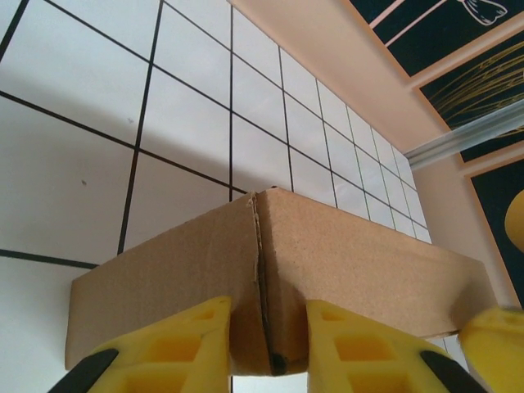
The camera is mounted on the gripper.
Q: in the gripper's own frame, how should the end effector translate to align with the cardboard at (275, 249)? Give it in centimetres. Round it. Answer in a sentence. Adjust 0cm to the right and 2cm up.
